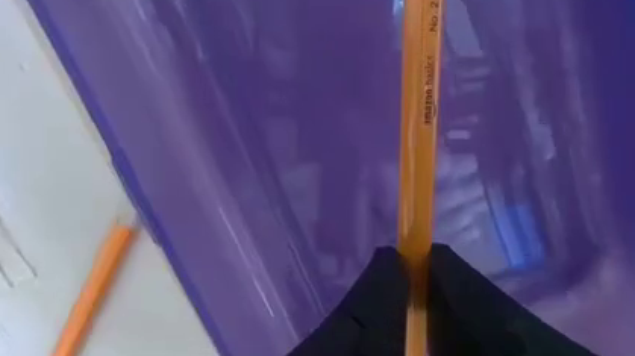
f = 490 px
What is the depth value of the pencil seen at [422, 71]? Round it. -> about 3 inches
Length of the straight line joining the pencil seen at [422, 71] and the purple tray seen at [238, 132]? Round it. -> about 3 inches
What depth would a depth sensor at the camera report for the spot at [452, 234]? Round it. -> about 7 inches
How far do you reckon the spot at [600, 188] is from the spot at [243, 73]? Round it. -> about 5 inches
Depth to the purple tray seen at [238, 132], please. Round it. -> about 6 inches
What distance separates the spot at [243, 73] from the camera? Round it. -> about 6 inches
